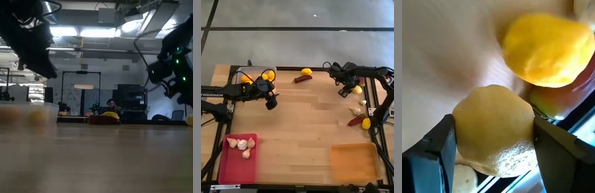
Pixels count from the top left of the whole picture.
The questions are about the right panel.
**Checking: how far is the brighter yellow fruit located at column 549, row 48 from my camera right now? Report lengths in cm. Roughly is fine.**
10 cm or so.

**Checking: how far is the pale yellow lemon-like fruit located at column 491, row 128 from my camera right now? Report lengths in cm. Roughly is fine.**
9 cm or so.

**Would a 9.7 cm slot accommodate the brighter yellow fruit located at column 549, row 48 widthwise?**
yes

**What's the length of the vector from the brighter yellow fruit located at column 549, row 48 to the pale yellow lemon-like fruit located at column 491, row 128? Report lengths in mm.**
58 mm or so.

